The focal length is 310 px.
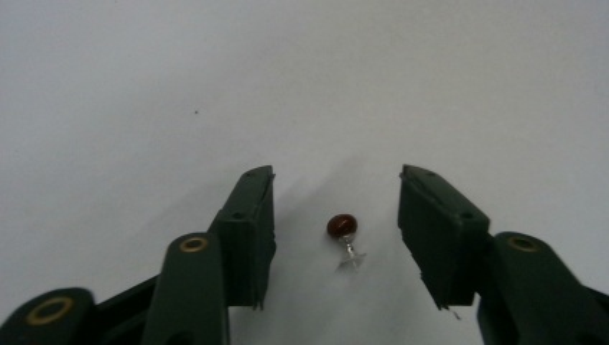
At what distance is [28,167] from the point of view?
0.395ft

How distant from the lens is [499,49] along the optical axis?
0.172 metres

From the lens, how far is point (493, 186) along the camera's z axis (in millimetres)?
136

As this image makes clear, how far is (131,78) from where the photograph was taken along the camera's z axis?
0.142m

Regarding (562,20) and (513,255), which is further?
(562,20)

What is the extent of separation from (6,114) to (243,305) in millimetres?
135

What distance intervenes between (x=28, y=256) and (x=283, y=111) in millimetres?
109

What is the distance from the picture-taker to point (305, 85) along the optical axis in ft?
0.489

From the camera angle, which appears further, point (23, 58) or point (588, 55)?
point (588, 55)

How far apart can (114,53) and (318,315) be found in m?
0.147

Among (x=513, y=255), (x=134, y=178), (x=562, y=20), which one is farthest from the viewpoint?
(x=562, y=20)

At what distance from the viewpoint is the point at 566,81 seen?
6.57 inches

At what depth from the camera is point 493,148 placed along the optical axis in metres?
0.144

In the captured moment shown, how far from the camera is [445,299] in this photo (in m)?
0.074

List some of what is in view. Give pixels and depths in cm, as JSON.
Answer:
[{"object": "small red-headed pin", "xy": [343, 237], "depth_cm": 11.7}]

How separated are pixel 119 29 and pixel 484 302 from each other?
0.185 meters

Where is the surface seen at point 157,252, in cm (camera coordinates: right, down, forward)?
(-5.3, 2.9, 11.2)

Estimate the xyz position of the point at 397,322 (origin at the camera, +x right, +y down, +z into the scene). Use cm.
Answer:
(3.3, 5.3, 11.0)
